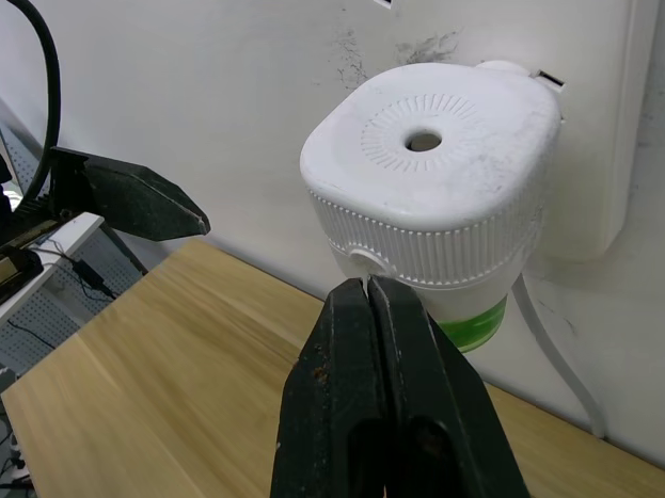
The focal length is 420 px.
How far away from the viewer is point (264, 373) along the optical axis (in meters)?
0.393

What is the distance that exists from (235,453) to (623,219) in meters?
0.318

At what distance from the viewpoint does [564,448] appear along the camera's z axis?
0.268 m

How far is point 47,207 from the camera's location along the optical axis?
17.4cm

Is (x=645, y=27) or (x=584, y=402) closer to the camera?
(x=645, y=27)

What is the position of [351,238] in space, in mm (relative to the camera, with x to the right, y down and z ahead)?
(4, -2, 100)

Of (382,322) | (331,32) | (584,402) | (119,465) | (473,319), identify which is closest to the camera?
(382,322)

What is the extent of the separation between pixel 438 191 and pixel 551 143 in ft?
0.099

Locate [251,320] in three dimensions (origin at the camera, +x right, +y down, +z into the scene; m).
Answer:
(-0.088, 0.079, 0.454)

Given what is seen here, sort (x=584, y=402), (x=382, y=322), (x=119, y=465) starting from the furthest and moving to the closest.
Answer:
(x=119, y=465)
(x=584, y=402)
(x=382, y=322)

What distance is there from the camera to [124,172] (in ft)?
0.520

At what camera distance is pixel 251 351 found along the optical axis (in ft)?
1.378

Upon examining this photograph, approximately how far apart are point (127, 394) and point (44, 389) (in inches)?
5.32

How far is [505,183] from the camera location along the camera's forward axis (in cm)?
8.3

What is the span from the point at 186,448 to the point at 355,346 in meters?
0.354

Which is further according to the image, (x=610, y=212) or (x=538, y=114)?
(x=610, y=212)

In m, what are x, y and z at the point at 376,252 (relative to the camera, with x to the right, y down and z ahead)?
(0.010, 0.001, 0.096)

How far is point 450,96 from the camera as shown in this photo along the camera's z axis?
0.343 feet

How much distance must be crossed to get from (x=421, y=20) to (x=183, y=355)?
408 mm

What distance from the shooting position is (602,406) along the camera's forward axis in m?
0.277

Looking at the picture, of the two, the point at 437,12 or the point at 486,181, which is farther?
the point at 437,12

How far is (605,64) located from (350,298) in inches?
4.02

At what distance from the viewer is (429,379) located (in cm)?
6.2
